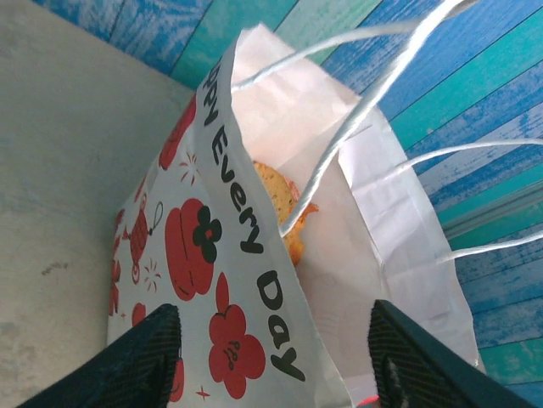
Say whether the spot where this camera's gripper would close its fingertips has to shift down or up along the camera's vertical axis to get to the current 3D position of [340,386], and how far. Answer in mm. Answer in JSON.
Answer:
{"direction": "down", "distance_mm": 26}

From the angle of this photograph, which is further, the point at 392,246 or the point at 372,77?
the point at 372,77

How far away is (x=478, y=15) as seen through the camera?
48.1 cm

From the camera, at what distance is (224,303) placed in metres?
0.158

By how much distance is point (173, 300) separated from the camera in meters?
0.194

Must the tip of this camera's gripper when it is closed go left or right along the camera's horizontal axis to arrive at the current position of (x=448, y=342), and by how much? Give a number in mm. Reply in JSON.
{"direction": "right", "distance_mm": 100}

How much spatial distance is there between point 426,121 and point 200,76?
1.420ft

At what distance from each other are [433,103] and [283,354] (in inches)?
24.08

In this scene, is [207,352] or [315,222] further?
[315,222]

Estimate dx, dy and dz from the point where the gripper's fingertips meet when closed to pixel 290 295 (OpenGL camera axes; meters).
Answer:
(0.006, 0.000, -0.027)

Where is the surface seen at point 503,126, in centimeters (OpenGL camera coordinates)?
(46.1, 15.6, -65.5)

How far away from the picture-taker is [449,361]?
61 millimetres

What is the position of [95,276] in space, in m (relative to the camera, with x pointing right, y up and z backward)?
(-0.173, -0.070, -0.321)

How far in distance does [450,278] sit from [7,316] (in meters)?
0.337

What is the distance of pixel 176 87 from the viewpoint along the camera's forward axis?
52.1 centimetres

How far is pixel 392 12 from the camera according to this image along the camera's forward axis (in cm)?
47.4

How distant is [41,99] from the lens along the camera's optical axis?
369mm

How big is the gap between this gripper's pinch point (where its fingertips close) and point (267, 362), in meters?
0.050

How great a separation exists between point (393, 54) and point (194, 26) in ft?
1.023

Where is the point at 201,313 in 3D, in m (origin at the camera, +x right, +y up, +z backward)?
(-0.037, -0.056, -0.172)

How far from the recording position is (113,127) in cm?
41.1

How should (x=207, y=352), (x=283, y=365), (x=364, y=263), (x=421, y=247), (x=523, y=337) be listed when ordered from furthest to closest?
1. (x=523, y=337)
2. (x=364, y=263)
3. (x=421, y=247)
4. (x=207, y=352)
5. (x=283, y=365)

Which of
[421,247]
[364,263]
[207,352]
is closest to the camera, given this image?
[207,352]

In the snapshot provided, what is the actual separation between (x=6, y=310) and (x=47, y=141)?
17.7 cm

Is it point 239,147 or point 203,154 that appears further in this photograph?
point 203,154

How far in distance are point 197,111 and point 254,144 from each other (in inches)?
4.11

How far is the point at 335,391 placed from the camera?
4.28 inches
